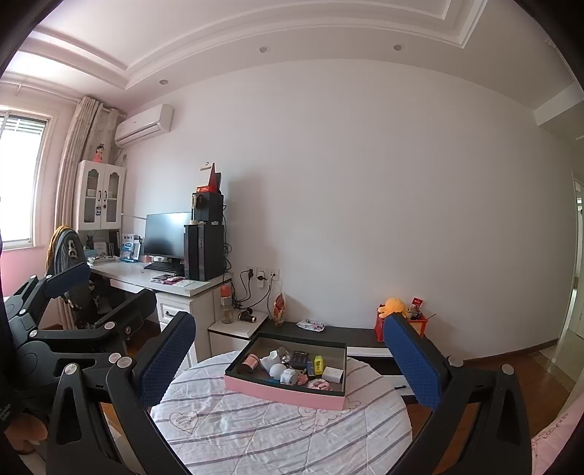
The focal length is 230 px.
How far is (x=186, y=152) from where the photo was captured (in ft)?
5.765

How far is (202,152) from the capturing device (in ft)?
5.642

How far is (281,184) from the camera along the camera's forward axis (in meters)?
1.581

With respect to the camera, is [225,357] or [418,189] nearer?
[225,357]

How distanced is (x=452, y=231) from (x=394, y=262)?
532 mm

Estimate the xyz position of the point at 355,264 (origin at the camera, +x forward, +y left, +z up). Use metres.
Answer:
(1.502, -0.466, -0.095)

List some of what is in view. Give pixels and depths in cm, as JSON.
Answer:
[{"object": "pink box", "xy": [281, 393], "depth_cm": 43.0}, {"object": "striped cloth", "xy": [277, 430], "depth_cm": 34.1}]

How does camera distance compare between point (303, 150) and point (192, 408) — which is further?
point (303, 150)

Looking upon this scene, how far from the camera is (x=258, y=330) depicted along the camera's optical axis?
4.760 feet

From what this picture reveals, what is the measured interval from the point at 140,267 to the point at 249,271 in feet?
3.343

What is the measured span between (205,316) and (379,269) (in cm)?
120.3

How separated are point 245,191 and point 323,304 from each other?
1.017 m

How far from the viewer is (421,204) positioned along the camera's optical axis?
1.373 m

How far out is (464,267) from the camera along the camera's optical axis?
4.304ft

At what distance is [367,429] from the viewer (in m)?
0.327

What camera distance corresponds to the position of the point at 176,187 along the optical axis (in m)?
1.796

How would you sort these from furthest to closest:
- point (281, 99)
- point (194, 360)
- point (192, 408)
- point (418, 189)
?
point (281, 99), point (418, 189), point (194, 360), point (192, 408)

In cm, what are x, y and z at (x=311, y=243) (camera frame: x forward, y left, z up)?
(155.9, -16.1, 4.8)
